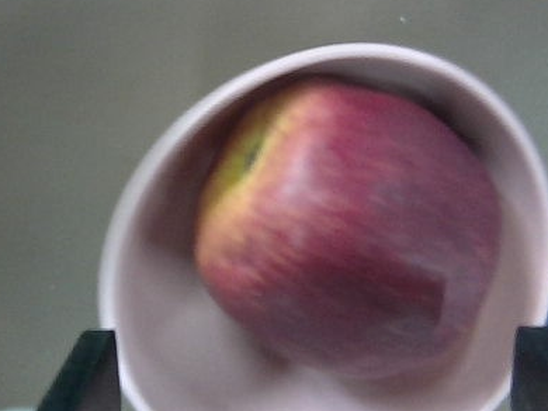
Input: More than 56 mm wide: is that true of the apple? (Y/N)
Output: Y
